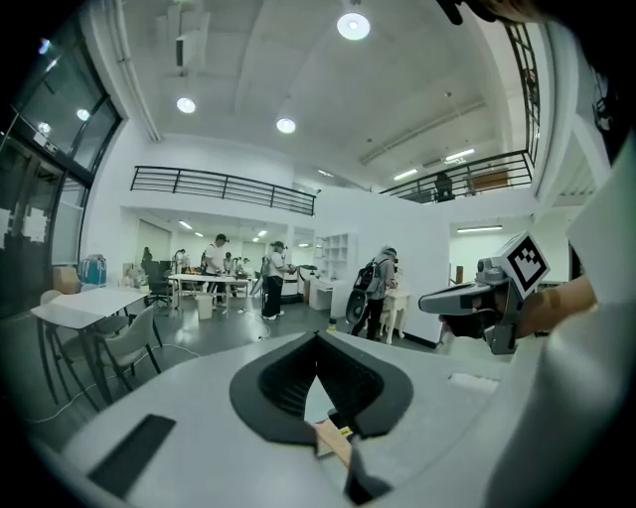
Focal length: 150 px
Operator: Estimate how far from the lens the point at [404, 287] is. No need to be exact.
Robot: approx. 2.4 m
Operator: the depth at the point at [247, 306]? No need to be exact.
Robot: approx. 3.5 m
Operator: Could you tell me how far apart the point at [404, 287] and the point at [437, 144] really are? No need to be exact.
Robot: approx. 6.1 m
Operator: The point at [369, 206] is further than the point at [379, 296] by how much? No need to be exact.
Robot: approx. 1.1 m
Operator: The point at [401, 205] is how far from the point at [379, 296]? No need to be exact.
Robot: approx. 1.7 m
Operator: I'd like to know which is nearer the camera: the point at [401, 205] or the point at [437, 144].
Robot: the point at [401, 205]
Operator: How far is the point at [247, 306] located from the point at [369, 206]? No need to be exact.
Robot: approx. 3.8 m
